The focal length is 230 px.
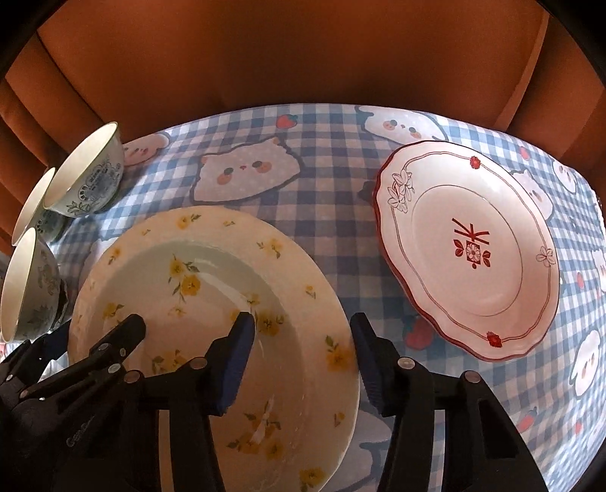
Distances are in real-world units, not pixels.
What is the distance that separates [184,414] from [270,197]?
0.159 metres

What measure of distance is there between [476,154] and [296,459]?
10.05 inches

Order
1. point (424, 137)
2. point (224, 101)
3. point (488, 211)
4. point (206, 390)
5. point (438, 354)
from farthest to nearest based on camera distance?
point (224, 101), point (424, 137), point (488, 211), point (438, 354), point (206, 390)

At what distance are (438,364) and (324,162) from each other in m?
0.182

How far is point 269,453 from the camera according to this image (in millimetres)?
85

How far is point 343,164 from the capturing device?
190mm

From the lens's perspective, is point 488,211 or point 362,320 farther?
point 488,211

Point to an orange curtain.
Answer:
(303,56)

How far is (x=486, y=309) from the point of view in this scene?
12.7cm

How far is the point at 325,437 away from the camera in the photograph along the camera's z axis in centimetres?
8.1

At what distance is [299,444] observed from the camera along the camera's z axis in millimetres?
81

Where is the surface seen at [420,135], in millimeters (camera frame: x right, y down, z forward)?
(132, -138, 207)

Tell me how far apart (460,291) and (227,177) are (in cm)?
20.9

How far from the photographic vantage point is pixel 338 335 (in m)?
0.101

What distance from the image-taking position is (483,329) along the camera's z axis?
102 mm

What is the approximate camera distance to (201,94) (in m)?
0.213

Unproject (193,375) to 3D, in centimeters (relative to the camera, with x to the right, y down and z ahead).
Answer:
(-3.7, 4.0, 6.7)

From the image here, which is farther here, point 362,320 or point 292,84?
point 292,84
